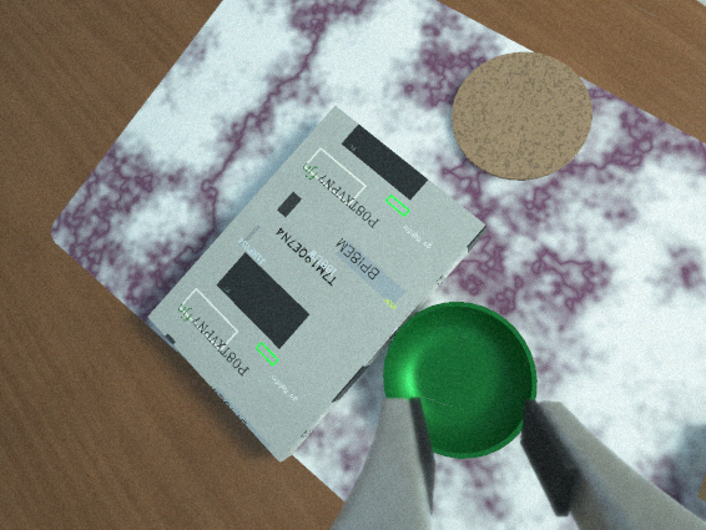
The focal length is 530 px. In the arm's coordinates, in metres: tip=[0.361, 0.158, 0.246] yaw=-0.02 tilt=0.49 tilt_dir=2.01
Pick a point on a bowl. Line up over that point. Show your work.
Bowl: pixel (463, 377)
Spot straight below the gripper: (472, 363)
Offset right in the picture ≈ -0.006 m
Offset up in the picture ≈ -0.009 m
Picture right, in the arm's axes = (cos(yaw), sin(yaw)) = (cos(-0.02), sin(-0.02)) = (1.000, -0.020)
Picture up, in the arm's axes = (-sin(yaw), cos(yaw)) = (0.020, 1.000)
Move = offset right * picture right + offset up * picture up = -0.006 * (1.000, -0.020) + (-0.009) * (0.020, 1.000) = (-0.006, -0.009) m
Goal = tip + move = (0.361, 0.158) + (-0.006, -0.009) = (0.355, 0.149) m
Length of the move = sqrt((-0.006)^2 + (-0.009)^2) = 0.011 m
Already lined up (within 0.02 m)? 0.011 < 0.02, so yes
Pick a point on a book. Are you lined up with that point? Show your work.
Book: pixel (314, 279)
Spot straight below the gripper: (472, 363)
Offset right in the picture ≈ -0.103 m
Offset up in the picture ≈ 0.052 m
Picture right, in the arm's axes = (cos(yaw), sin(yaw)) = (cos(-0.02), sin(-0.02)) = (1.000, -0.020)
Picture up, in the arm's axes = (-sin(yaw), cos(yaw)) = (0.020, 1.000)
Move = offset right * picture right + offset up * picture up = -0.103 * (1.000, -0.020) + 0.052 * (0.020, 1.000) = (-0.102, 0.054) m
Goal = tip + move = (0.361, 0.158) + (-0.102, 0.054) = (0.259, 0.212) m
Length of the move = sqrt((-0.102)^2 + 0.054^2) = 0.115 m
Lined up (within 0.02 m)? 0.115 >= 0.02, so no
